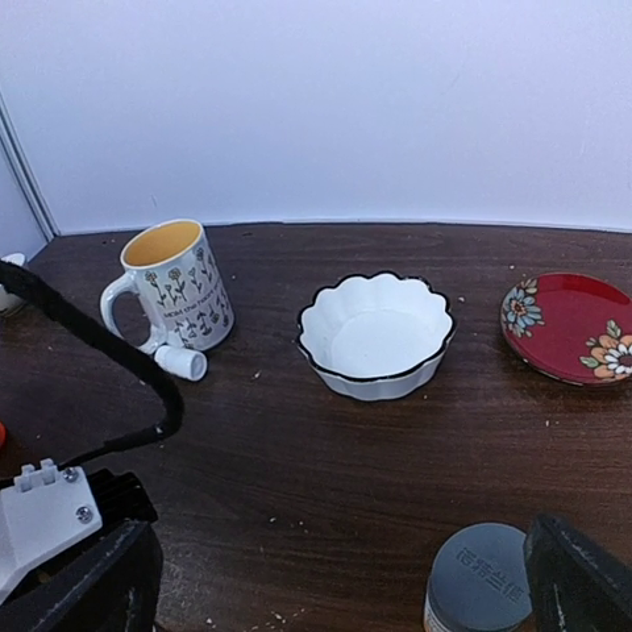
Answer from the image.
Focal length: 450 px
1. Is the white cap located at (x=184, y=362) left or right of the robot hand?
left
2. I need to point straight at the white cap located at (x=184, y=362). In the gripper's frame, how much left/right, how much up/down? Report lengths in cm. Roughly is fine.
left by 15, down by 12
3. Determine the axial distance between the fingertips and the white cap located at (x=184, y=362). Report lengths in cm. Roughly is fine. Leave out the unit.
29
